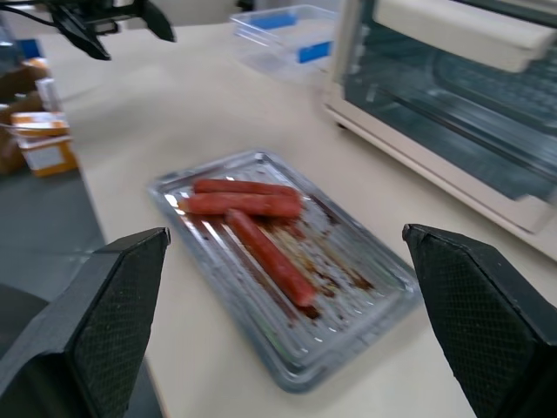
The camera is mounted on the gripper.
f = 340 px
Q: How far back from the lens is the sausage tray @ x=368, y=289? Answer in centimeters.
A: 27.5
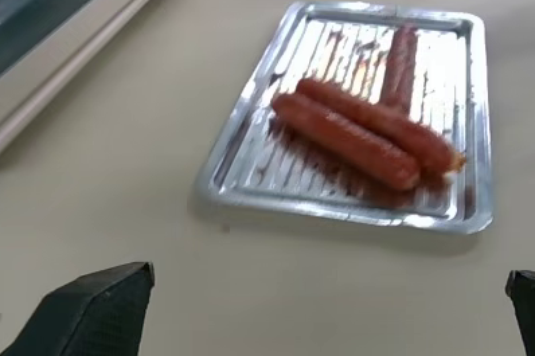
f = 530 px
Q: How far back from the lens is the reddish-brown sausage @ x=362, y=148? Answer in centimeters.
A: 29.1
